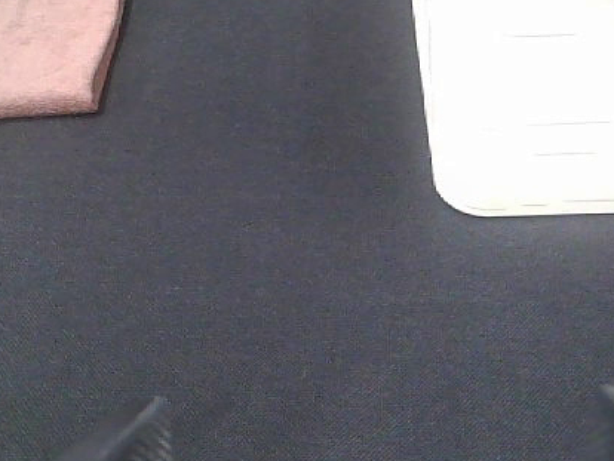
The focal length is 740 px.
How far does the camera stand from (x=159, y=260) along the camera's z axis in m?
0.455

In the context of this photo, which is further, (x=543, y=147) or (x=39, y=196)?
(x=39, y=196)

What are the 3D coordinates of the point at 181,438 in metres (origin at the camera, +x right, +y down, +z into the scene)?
(-0.062, 0.104, 0.377)

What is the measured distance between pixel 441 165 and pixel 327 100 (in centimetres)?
13.1

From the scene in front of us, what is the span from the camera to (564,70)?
35.9 cm

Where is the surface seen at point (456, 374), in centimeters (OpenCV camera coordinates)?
(7.9, 7.7, 38.9)

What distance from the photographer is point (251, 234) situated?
0.463 meters

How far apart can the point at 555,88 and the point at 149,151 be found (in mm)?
277

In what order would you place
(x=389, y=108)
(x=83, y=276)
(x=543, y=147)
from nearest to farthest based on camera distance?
1. (x=543, y=147)
2. (x=83, y=276)
3. (x=389, y=108)

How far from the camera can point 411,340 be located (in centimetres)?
40.5

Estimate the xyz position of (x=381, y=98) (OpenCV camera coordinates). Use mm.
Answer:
(55, -96, 542)

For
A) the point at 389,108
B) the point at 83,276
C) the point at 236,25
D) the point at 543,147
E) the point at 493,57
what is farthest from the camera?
the point at 236,25

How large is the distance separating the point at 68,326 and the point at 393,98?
27.1cm

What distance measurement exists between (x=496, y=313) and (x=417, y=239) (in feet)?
0.230

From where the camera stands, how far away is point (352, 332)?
1.349ft

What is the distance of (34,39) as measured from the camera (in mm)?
602

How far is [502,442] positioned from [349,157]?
0.221 metres

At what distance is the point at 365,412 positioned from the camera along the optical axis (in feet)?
1.241

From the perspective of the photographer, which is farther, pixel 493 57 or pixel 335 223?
pixel 335 223

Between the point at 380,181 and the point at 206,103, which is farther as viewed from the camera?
the point at 206,103

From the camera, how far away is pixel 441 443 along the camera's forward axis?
0.364 meters

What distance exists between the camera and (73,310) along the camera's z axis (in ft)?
1.426

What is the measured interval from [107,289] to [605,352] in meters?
0.284
